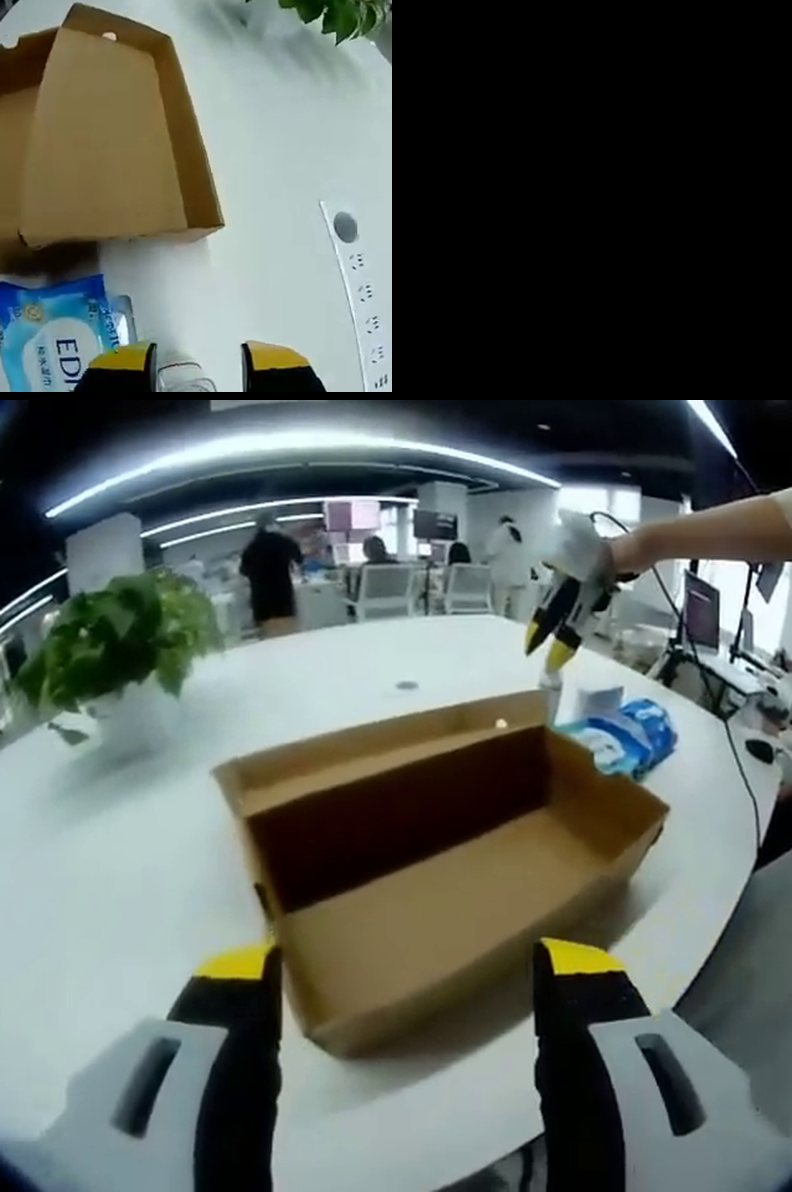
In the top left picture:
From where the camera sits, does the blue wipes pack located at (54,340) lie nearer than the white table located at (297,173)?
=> yep
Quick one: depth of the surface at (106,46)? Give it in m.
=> 0.298 m
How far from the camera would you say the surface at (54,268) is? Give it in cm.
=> 22.0 cm
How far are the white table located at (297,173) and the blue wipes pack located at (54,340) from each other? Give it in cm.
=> 31.8 cm
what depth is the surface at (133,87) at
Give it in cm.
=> 29.3 cm
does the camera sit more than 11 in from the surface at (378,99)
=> yep
